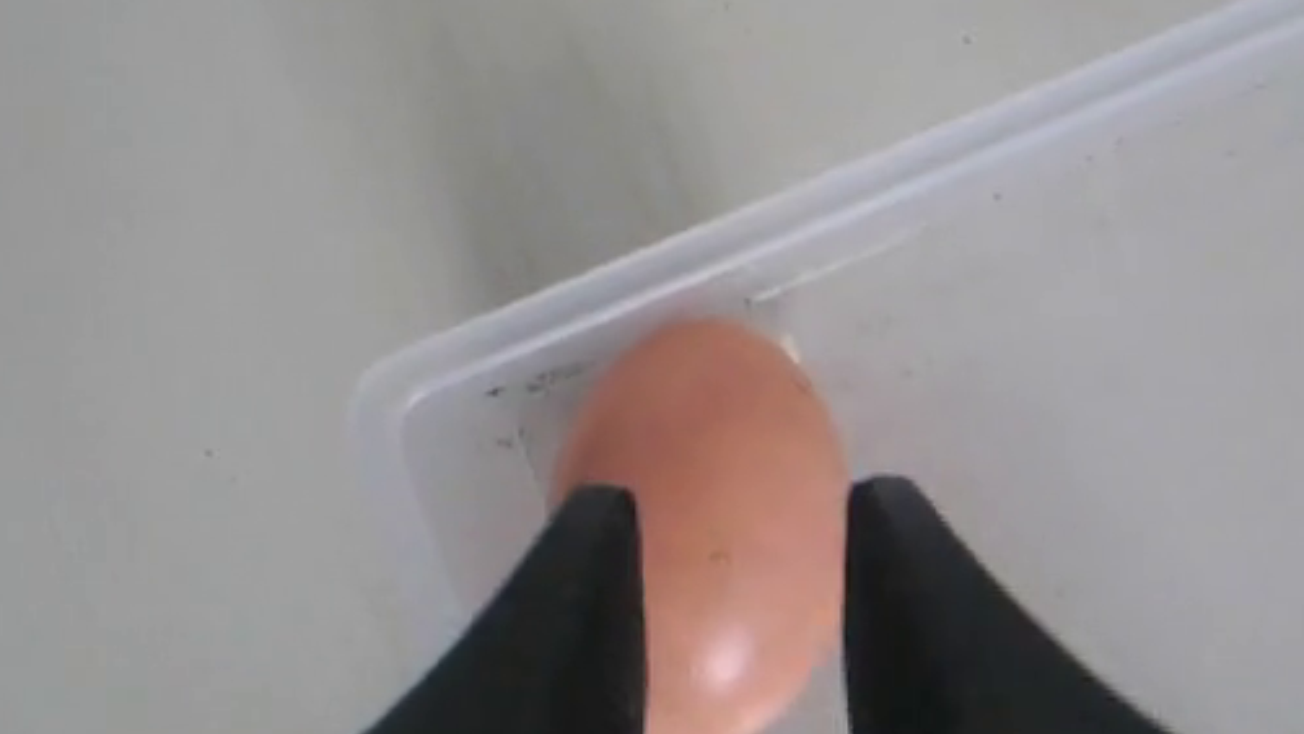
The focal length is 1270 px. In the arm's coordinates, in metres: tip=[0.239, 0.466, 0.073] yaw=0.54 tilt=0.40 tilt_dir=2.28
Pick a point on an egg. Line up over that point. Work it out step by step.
Egg: at (703, 421)
Spot straight below the gripper: (752, 510)
Error right in the image ≈ -0.006 m
Error up in the image ≈ 0.009 m
Image right, in the arm's axes = (cos(yaw), sin(yaw)) = (cos(0.54), sin(0.54)) = (0.858, 0.514)
Image up, in the arm's axes = (-sin(yaw), cos(yaw)) = (-0.514, 0.858)
Move = error right × image right + error up × image up = -0.006 × (0.858, 0.514) + 0.009 × (-0.514, 0.858) = (-0.010, 0.005) m
New position = tip + move = (0.239, 0.466) + (-0.010, 0.005) = (0.229, 0.471) m
Distance to move = √((-0.010)² + 0.005²) = 0.011 m
Lined up before the move (within 0.02 m)? 0.011 < 0.02, so yes
